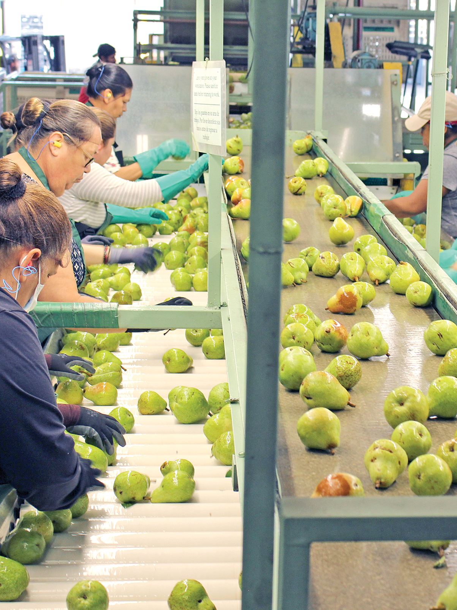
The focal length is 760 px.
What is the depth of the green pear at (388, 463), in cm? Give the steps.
Edges: (386, 438), (386, 488)
True size: about 11.0 cm
Apparent size = 488 - 438 = 50 px
Distance from the camera = focal length * true size / apparent size = 760 * 11.0 / 50 = 167.2 cm
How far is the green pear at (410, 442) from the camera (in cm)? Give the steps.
Edges: (400, 423), (425, 453)
True size: about 9.3 cm
Apparent size = sqrt((425 - 400)^2 + (453 - 423)^2) = 39 px
Distance from the camera = focal length * true size / apparent size = 760 * 9.3 / 39 = 181.2 cm
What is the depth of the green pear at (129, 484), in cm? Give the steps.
Edges: (113, 486), (149, 486)
True size: about 10.6 cm
Apparent size = 149 - 113 = 36 px
Distance from the camera = focal length * true size / apparent size = 760 * 10.6 / 36 = 223.8 cm
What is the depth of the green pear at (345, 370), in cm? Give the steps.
Edges: (333, 358), (359, 380)
True size: about 9.6 cm
Apparent size = sqrt((359 - 333)^2 + (380 - 358)^2) = 34 px
Distance from the camera = focal length * true size / apparent size = 760 * 9.6 / 34 = 214.6 cm
